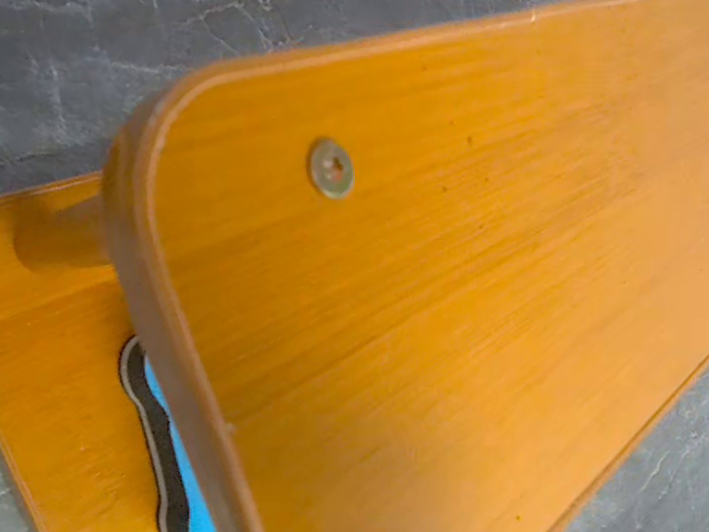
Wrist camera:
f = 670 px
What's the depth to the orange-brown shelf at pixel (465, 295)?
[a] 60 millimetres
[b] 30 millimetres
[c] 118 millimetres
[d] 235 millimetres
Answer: [c]
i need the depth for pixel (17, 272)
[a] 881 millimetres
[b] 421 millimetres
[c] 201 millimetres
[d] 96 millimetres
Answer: [c]
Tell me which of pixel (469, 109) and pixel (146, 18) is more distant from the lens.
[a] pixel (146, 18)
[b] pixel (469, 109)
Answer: [a]
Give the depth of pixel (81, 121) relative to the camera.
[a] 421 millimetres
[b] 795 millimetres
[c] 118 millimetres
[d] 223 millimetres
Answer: [d]
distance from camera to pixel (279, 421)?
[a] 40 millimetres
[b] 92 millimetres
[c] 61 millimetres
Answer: [b]
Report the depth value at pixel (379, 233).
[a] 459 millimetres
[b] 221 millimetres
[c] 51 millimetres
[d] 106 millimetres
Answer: [d]
